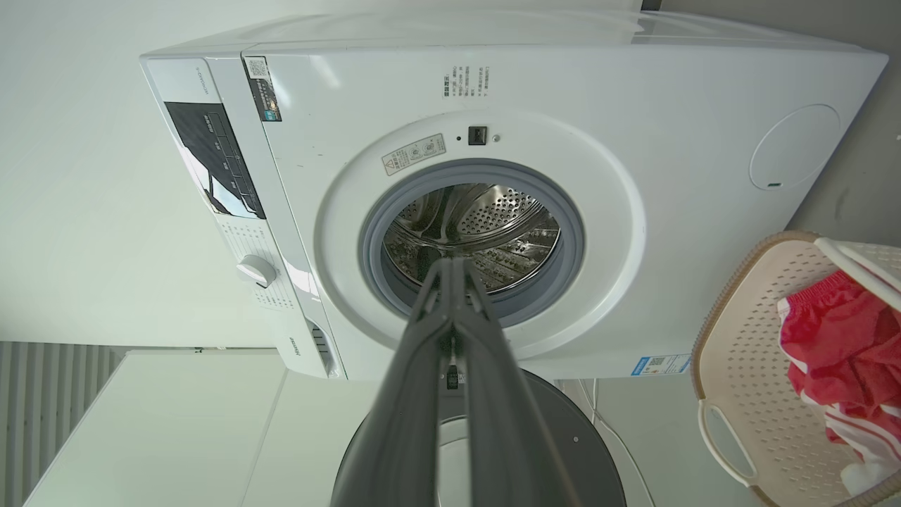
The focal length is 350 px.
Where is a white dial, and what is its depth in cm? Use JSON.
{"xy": [255, 270], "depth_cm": 53.0}
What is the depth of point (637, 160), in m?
0.414
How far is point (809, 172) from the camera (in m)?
0.427
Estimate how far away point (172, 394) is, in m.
1.330
